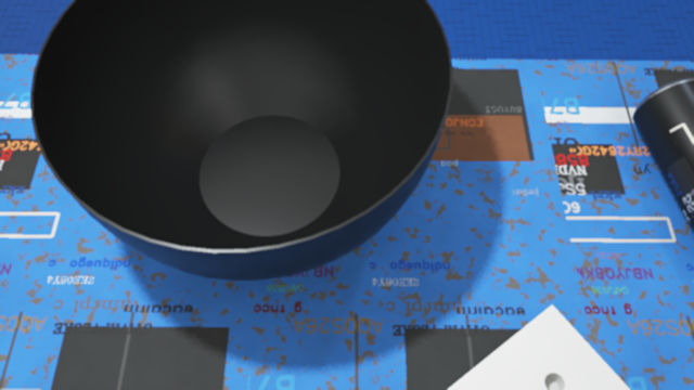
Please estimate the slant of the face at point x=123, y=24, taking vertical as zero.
9°.
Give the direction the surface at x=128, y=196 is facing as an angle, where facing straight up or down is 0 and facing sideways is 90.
58°.
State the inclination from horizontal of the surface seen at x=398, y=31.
79°.
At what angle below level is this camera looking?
62°.
